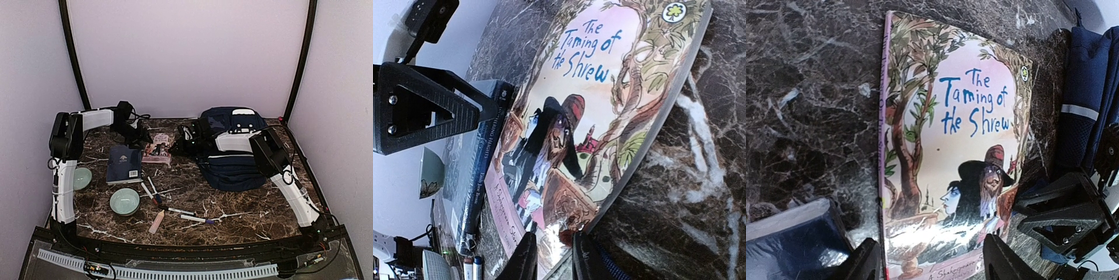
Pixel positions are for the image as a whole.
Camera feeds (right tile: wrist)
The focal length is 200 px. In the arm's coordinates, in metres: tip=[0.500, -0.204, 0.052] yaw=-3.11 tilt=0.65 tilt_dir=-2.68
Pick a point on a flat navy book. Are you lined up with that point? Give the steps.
Flat navy book: at (792, 245)
Spot straight below the gripper: (907, 224)
Gap right in the picture ≈ -0.065 m
Gap up in the picture ≈ 0.014 m, ignoring height (the point only appears below the landing spot because of the viewpoint)
Picture right, in the arm's axes = (cos(yaw), sin(yaw)) = (cos(-3.11), sin(-3.11)) = (-1.000, -0.032)
Picture up, in the arm's axes = (-sin(yaw), cos(yaw)) = (0.032, -1.000)
Move = gap right * picture right + gap up * picture up = -0.065 * (-1.000, -0.032) + 0.014 * (0.032, -1.000) = (0.065, -0.012) m
Goal = tip + move = (0.500, -0.204) + (0.065, -0.012) = (0.565, -0.216) m
Length of the move = sqrt(0.065^2 + (-0.012)^2) = 0.066 m
Lined up (within 0.02 m)? 0.066 >= 0.02, so no
